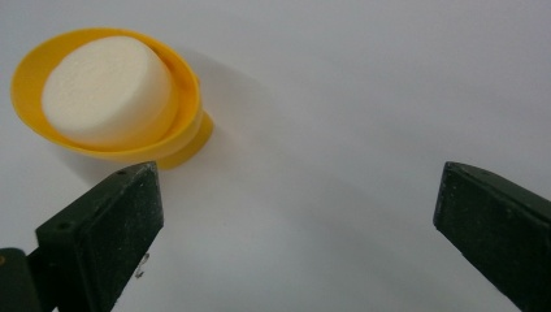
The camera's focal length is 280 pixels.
What's the difference between how far the spot at pixel column 380, row 147 is and how far the spot at pixel column 460, row 180 is from the camera, in millimetres? Answer in a sentence.
My estimate is 93 millimeters.

What's the difference between how far the spot at pixel column 239, row 131 is and how far the spot at pixel column 311, row 234 is from the camera, in millimetres? Answer in a sentence.
My estimate is 34 millimeters.

What's the difference between how far the spot at pixel column 507, row 61 is and how far the orange bowl at column 185, row 122 is from the camera, in millimetres? Answer in a sentence.
My estimate is 24 millimeters.

Roughly how far is the orange bowl at column 185, row 122 from the spot at pixel column 239, row 131 in the actual scene, in millimetres? Answer in a sentence.
It comes to 45 millimeters.

